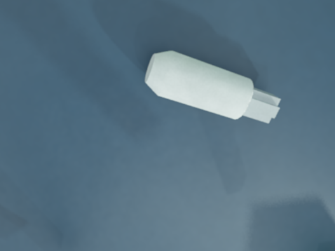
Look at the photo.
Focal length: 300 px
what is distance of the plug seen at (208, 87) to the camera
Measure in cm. The plug seen at (208, 87) sits 11.3 cm from the camera.
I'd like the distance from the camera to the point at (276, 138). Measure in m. The camera sees the point at (276, 138) at a depth of 0.144 m.
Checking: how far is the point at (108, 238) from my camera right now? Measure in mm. The estimated depth of the point at (108, 238) from the camera is 153 mm.
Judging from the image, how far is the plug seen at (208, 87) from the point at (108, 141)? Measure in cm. The distance separating the plug seen at (208, 87) and the point at (108, 141) is roughly 5.0 cm.
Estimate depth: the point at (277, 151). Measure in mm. The point at (277, 151) is at a depth of 148 mm.
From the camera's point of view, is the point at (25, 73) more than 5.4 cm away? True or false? True.
